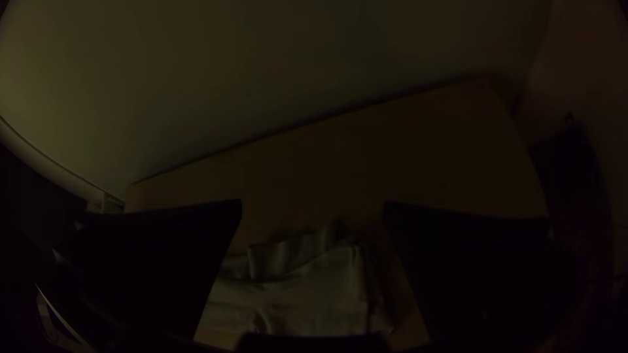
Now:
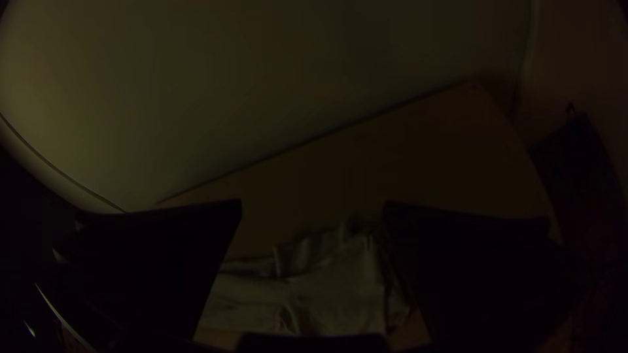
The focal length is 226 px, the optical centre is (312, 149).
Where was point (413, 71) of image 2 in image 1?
[419, 59]
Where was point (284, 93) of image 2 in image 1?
[267, 71]
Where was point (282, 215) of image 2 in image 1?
[259, 210]
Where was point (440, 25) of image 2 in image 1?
[455, 12]
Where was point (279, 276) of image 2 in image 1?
[252, 279]
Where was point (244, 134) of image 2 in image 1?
[221, 115]
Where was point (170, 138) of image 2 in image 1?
[142, 118]
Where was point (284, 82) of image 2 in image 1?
[269, 58]
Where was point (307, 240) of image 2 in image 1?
[285, 242]
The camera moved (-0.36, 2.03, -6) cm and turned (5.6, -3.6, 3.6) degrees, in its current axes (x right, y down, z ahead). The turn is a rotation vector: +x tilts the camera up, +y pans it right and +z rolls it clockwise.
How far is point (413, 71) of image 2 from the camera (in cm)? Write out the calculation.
Match in image 1: (419, 59)
Lens distortion: too large to triangulate
Estimated depth ≈ 43.0 cm
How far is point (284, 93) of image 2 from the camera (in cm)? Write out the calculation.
Match in image 1: (267, 71)
Lens distortion: small
With the camera's turn undone = (267, 71) rotated by (-5.6, 3.6, -3.6) degrees = (279, 98)
Disparity in x = 279 − 284 = -5 px, too small to triangulate
Estimated depth ≈ 44.7 cm
